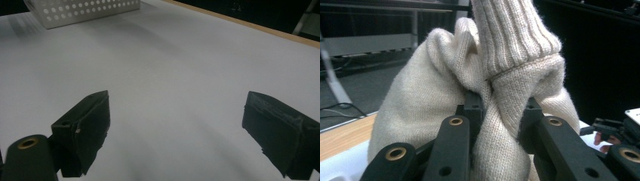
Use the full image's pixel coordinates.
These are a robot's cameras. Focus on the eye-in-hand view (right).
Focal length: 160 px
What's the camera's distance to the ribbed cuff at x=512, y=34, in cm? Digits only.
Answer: 7.6
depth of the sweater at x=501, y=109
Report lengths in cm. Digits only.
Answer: 8.1
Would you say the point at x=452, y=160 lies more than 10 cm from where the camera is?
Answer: No
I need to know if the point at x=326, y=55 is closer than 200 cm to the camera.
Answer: Yes
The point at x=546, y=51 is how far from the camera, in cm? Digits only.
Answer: 7.6
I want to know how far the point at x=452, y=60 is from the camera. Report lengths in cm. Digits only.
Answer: 9.5
